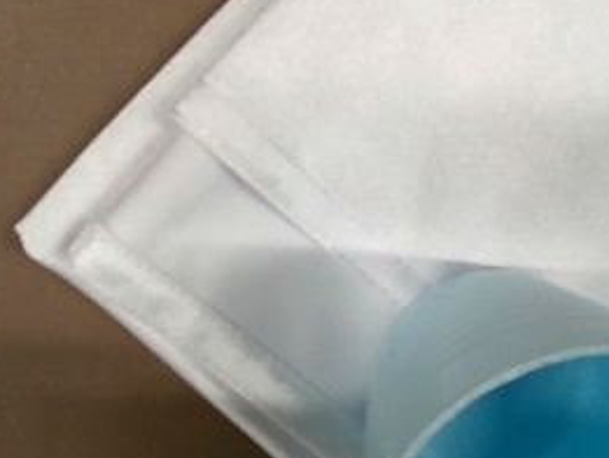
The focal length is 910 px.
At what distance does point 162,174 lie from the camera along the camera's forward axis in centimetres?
20.7

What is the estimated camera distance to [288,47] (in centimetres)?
20.6

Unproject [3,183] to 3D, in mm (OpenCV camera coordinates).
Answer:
(-67, -10, 206)

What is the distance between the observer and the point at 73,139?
206mm

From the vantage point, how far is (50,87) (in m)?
0.204

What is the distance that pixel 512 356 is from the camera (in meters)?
0.159

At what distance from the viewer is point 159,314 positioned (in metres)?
0.210

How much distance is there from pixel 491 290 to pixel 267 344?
0.053 meters

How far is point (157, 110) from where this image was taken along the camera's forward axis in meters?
0.205

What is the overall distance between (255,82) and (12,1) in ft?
0.184

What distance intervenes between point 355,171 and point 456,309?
4.0 centimetres

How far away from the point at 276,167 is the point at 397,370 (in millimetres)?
54

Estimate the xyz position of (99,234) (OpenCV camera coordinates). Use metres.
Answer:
(-0.046, 0.001, 0.207)

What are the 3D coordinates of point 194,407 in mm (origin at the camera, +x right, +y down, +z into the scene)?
(-26, 42, 218)

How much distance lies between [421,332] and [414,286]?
0.023 metres

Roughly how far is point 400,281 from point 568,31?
0.072 m

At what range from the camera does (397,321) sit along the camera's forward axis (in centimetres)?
21.5

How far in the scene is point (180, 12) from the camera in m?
0.205
